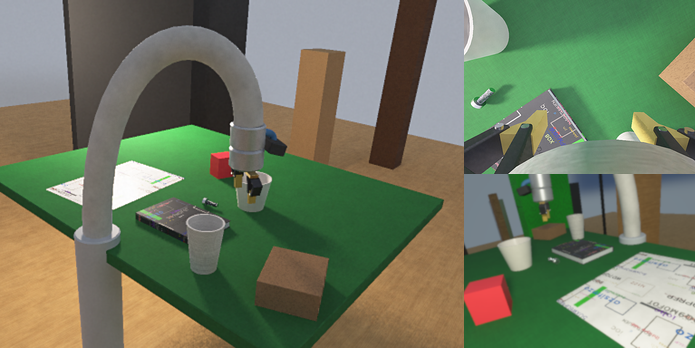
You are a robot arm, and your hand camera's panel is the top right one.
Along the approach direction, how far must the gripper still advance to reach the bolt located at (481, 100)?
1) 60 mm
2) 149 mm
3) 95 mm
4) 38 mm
3)

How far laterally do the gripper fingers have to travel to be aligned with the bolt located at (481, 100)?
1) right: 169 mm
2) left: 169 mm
2)

